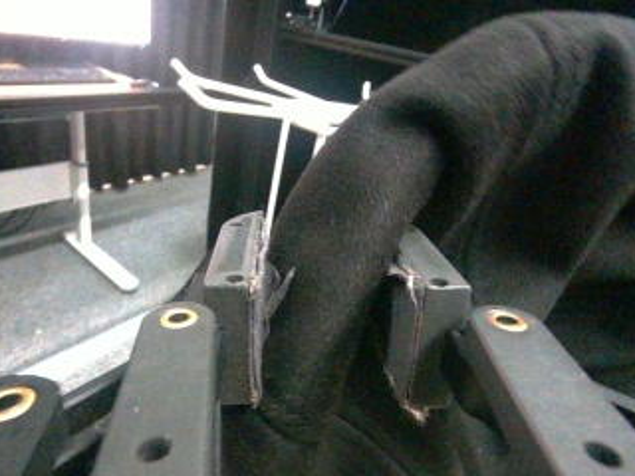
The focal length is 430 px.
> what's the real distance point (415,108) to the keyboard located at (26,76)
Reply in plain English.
Going straight from point (415,108) to the keyboard located at (26,76) covers 1.380 metres.
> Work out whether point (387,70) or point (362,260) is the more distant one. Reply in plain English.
From the camera's viewpoint, the farther of point (387,70) and point (362,260) is point (387,70).
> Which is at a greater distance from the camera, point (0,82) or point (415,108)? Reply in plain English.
In this photo, of point (0,82) and point (415,108), the more distant one is point (0,82).
